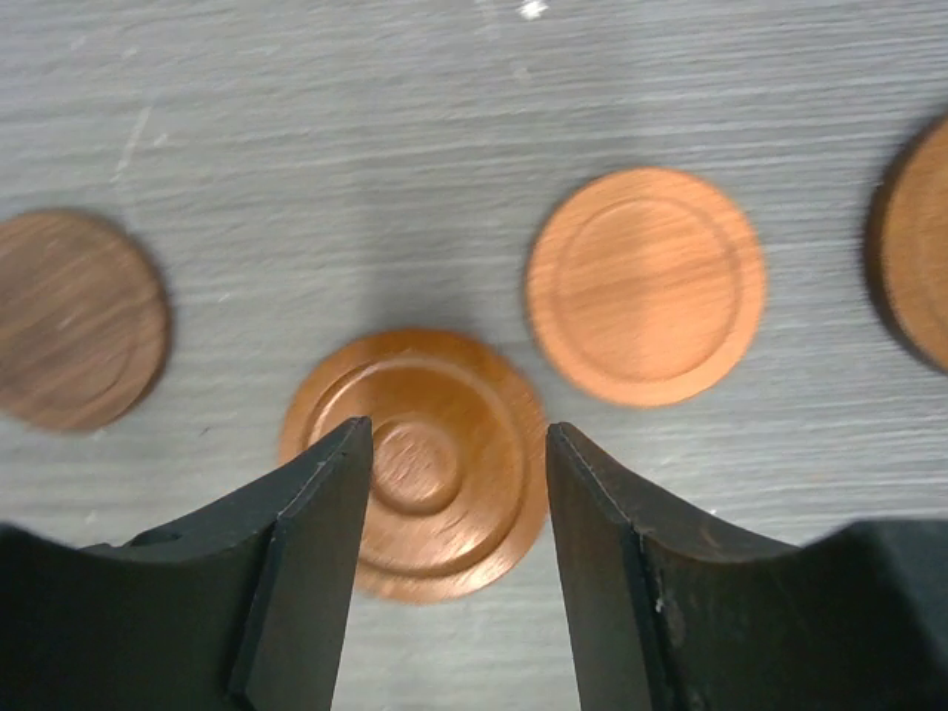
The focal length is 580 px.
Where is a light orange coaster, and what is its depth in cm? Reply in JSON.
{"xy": [648, 286], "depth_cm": 22.0}
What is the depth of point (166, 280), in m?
0.23
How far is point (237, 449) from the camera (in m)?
0.24
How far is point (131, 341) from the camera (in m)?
0.23
